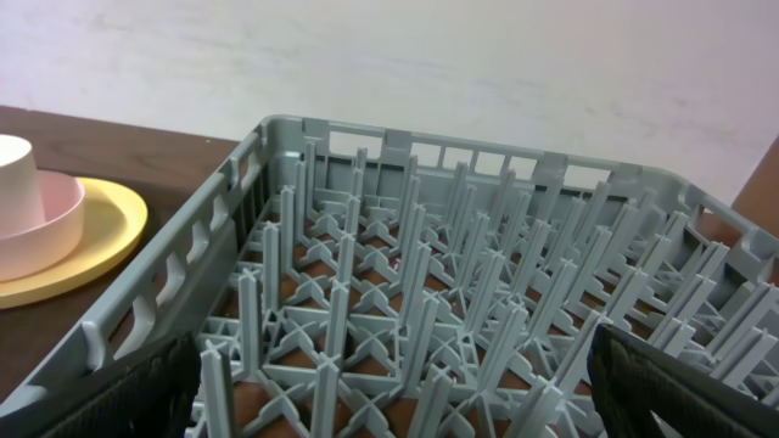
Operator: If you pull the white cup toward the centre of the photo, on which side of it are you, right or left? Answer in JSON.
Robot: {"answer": "right"}
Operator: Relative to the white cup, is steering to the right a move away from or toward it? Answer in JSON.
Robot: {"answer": "away from"}
